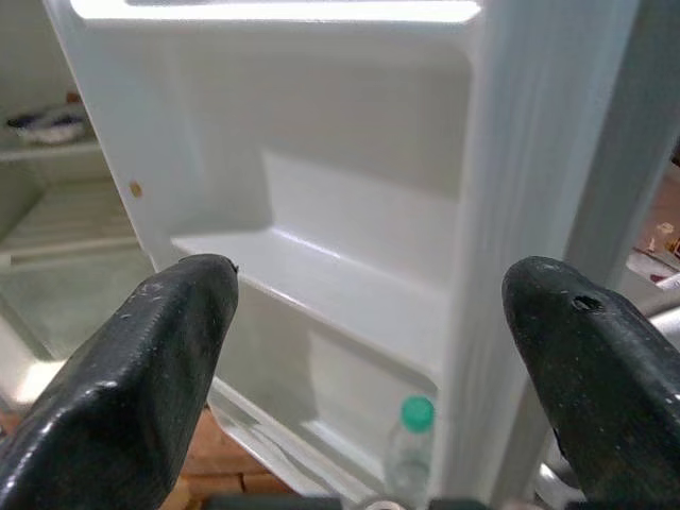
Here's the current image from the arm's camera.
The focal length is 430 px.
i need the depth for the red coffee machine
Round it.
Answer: The camera can't see the red coffee machine from here.
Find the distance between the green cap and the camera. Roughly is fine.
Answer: 378 millimetres or so.
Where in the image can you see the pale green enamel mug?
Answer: I don't see the pale green enamel mug anywhere in the frame.
